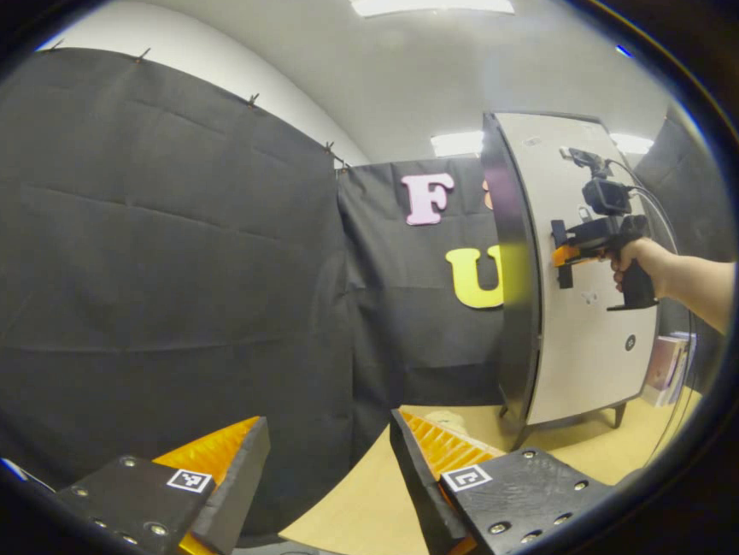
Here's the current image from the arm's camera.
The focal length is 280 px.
Question: How much more distant from the viewpoint is point (x=419, y=138) than point (x=424, y=103)? (Unit: inches) Roughly is fine.
Answer: About 28 inches

Question: Does point (x=407, y=304) lie farther from the camera than point (x=230, y=182)?
Answer: Yes

Question: what depth is point (x=248, y=328) at
(Unit: inches) Roughly is fine.
Answer: About 31 inches

Question: distance from camera to point (x=218, y=231)? (Unit: inches) Roughly is fine.
Answer: About 30 inches

Question: At what distance from the camera does point (x=293, y=413) appear? (Unit: inches) Roughly is fine.
Answer: About 35 inches

Question: how far is point (x=424, y=103) from point (x=419, y=138) in real life
(Unit: inches) Roughly is fine.
Answer: About 29 inches

